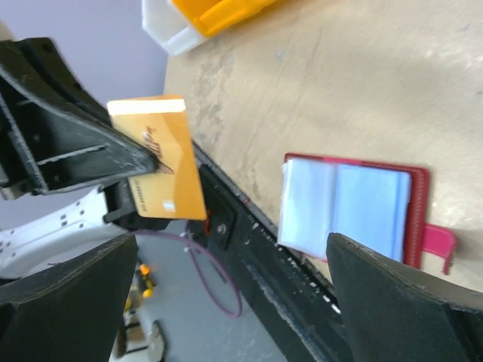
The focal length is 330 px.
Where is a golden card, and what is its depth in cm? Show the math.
Position in the image: (149, 118)
Endpoints: (144, 98), (168, 218)
Size in the image = sqrt((168 - 144)^2 + (218 - 98)^2) = 122 px
Physical size: about 8.1 cm
Distance from the camera = focal length * physical size / size in the image = 330 * 8.1 / 122 = 21.9 cm
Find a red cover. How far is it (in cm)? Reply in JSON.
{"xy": [417, 207], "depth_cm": 23.9}
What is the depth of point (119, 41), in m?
0.620
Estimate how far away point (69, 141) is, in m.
0.214
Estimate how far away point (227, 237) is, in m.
0.469
